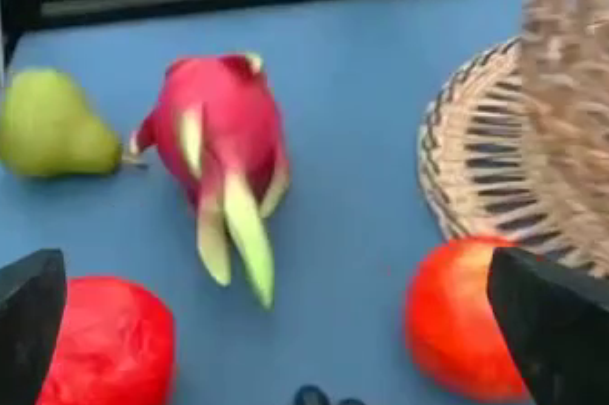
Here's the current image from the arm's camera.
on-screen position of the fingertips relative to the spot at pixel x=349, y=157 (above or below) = Below.
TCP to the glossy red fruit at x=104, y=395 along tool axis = 110 millimeters.
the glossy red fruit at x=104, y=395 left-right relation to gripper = Left.
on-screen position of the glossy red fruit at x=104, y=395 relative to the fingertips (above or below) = Below.
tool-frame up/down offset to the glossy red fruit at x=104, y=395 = 127 millimeters down.
